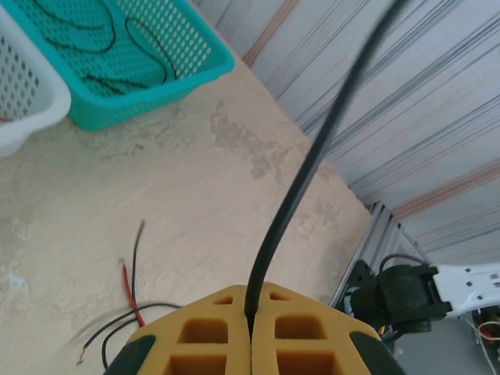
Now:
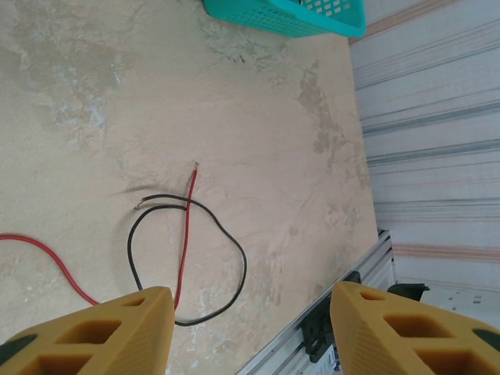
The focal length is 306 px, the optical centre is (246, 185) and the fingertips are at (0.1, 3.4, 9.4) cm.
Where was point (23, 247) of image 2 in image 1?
out of view
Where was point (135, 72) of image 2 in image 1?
[38, 221]
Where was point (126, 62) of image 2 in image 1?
[25, 219]
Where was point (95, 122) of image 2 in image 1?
[16, 285]
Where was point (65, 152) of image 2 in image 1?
out of view
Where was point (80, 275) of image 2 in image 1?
out of view
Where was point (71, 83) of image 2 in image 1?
out of view
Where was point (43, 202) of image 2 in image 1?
out of view
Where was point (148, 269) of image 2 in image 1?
out of view
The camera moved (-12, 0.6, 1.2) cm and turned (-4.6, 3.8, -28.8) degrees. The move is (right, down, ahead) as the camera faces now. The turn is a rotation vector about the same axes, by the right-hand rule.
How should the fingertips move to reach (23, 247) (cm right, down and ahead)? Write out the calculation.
In image 1: out of view, so can't triangulate
Depth ≈ 21.7 cm
Right of the camera ≈ -16.1 cm
Down from the camera ≈ 4.4 cm
From the fingertips = (right, down, depth) − fingertips = (-16.1, 4.4, 21.7) − (0.1, 3.4, 9.4) = (-16.2, 1.0, 12.3) cm
Is that point where the fingertips would close? no
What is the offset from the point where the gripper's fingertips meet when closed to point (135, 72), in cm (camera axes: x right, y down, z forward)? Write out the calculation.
In image 1: (38, 221)
Lens distortion: small
Corrected for the turn = (38, 221) rotated by (4.6, -3.8, 28.8) degrees = (21, 83)
Disparity in x = 21 − 135 = -114 px
Pixels from centre = 21 − 246 = -225 px
Depth = (focal length × move right − pixels from centre × move ahead) / disparity = (306 × (-12) − (-225) × 1.2) / (-114) = (-3672 − (-270)) / (-114) = -3402 / (-114) = 29.8 cm
Right of the camera ≈ -11.0 cm
Down from the camera ≈ -11.1 cm
From the fingertips = (right, down, depth) − fingertips = (-11.0, -11.1, 29.8) − (0.1, 3.4, 9.4) = (-11.1, -14.5, 20.4) cm
Is that point where the fingertips would close? no
